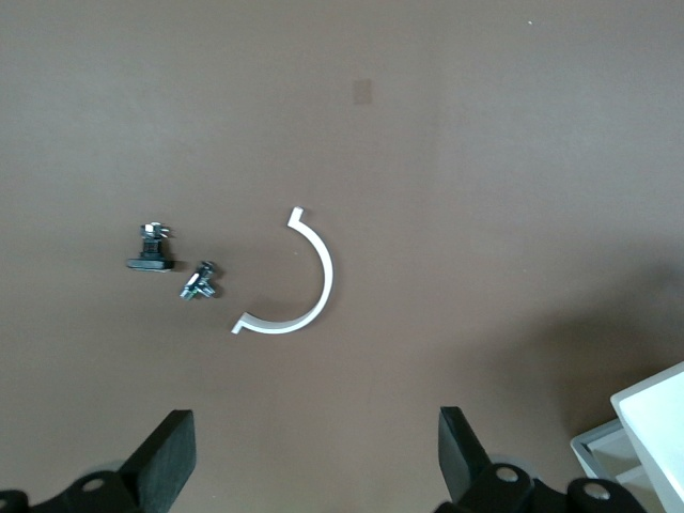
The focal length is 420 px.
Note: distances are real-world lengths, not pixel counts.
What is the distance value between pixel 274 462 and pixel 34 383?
0.380 metres

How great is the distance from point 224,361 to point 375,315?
8.98 inches

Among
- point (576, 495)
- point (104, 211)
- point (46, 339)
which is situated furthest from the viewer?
point (46, 339)

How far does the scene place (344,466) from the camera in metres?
0.621

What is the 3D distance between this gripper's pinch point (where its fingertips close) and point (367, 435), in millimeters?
487

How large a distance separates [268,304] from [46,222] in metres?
0.328

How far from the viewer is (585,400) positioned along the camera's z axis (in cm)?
58.1

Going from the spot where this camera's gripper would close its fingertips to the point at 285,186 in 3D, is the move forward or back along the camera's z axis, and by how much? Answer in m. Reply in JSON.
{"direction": "forward", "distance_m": 0.379}

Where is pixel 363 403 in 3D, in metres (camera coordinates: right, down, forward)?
(0.027, 0.206, 0.599)

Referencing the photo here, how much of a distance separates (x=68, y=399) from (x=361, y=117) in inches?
23.48

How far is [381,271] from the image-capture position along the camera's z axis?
55.9 cm

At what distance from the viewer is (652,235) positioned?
0.532 m

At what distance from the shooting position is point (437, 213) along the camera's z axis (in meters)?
0.540

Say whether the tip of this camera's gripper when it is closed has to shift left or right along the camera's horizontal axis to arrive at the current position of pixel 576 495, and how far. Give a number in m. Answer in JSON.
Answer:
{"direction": "right", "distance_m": 0.064}

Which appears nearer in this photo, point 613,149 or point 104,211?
point 613,149

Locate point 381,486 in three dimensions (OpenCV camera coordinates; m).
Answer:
(0.054, 0.342, 0.624)

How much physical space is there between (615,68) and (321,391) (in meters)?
0.563

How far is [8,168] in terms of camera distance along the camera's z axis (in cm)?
55.7

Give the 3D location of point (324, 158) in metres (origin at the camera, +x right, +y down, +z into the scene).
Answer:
(-0.027, -0.132, 0.533)

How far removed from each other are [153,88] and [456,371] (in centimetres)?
55.5

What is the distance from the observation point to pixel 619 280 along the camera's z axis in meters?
0.545

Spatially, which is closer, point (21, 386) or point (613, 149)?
point (613, 149)

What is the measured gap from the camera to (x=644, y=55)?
1.609 ft

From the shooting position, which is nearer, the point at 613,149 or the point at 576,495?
the point at 576,495

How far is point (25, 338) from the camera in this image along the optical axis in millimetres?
605

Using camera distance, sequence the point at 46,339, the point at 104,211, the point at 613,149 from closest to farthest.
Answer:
the point at 613,149 < the point at 104,211 < the point at 46,339

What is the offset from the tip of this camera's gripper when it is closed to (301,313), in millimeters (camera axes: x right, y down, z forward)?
(-50, 11, 412)
